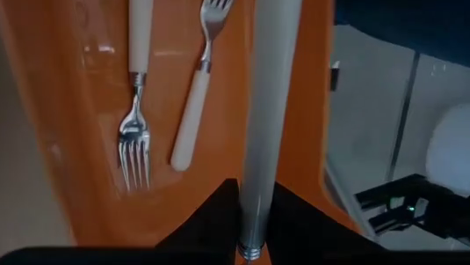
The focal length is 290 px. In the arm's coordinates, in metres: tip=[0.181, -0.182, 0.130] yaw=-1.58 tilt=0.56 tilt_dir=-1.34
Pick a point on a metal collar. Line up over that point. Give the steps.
Metal collar: at (250, 254)
Spot straight below the gripper: (148, 134)
Gap right in the image ≈ -0.015 m (measured in the arm's xy plane; from this camera angle, the point appears right of the landing spot)
Gap up in the image ≈ -0.010 m
Image right, in the arm's axes = (cos(yaw), sin(yaw)) = (cos(-1.58), sin(-1.58)) = (-0.009, -1.000)
Image up, in the arm's axes = (-sin(yaw), cos(yaw)) = (1.000, -0.009)
Move = gap right · image right + gap up · image up = -0.015 · (-0.009, -1.000) + (-0.010) · (1.000, -0.009) = (-0.010, 0.015) m
New position = tip + move = (0.181, -0.182) + (-0.010, 0.015) = (0.171, -0.167) m
Distance to move = √((-0.010)² + 0.015²) = 0.018 m
Lined up before the move (within 0.02 m)? 0.018 < 0.02, so yes
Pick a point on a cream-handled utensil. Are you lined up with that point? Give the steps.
Cream-handled utensil: at (269, 98)
Spot straight below the gripper: (148, 134)
Gap right in the image ≈ -0.016 m (measured in the arm's xy plane; from this camera angle, the point appears right of the landing spot)
Gap up in the image ≈ 0.039 m
Image right, in the arm's axes = (cos(yaw), sin(yaw)) = (cos(-1.58), sin(-1.58)) = (-0.009, -1.000)
Image up, in the arm's axes = (-sin(yaw), cos(yaw)) = (1.000, -0.009)
Move = gap right · image right + gap up · image up = -0.016 · (-0.009, -1.000) + 0.039 · (1.000, -0.009) = (0.039, 0.016) m
New position = tip + move = (0.181, -0.182) + (0.039, 0.016) = (0.220, -0.166) m
Distance to move = √(0.039² + 0.016²) = 0.042 m
Lined up (within 0.02 m)? 0.042 ≥ 0.02, so no
